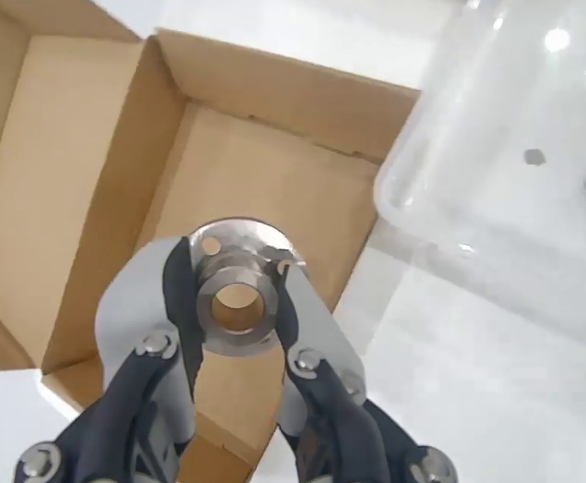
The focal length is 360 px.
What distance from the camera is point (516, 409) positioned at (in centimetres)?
27.1

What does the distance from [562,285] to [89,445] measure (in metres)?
0.30

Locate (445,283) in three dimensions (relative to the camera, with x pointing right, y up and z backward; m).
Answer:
(0.108, -0.031, -0.283)

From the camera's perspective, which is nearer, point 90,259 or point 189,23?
point 90,259

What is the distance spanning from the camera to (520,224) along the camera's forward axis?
27.9cm

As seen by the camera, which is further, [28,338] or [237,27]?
[237,27]

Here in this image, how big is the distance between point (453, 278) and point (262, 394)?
17.3 centimetres

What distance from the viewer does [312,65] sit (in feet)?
0.78

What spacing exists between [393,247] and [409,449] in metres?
0.22

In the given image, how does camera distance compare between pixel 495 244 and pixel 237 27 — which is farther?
pixel 237 27

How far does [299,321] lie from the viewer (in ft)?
0.34

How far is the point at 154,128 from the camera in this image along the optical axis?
0.31 meters

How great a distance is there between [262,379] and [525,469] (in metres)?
0.20

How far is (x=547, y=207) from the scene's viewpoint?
277 millimetres

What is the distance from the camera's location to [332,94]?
0.837ft

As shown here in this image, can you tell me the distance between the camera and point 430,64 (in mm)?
295

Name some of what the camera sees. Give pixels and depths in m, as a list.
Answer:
- round silver metal flanged bushing (235, 313): 0.134 m

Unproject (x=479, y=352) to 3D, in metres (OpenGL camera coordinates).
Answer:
(0.130, -0.079, -0.277)
